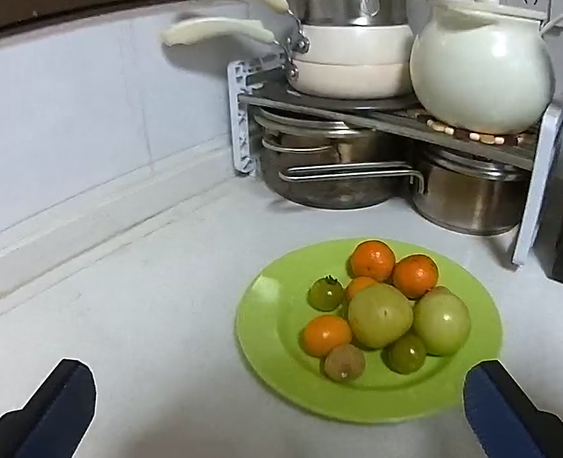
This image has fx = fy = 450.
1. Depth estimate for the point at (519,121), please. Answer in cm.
Its depth is about 37.8 cm.
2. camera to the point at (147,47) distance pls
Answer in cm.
47.9 cm or so.
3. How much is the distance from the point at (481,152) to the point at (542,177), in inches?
It comes to 2.5 in.
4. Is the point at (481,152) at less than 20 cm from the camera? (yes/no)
no
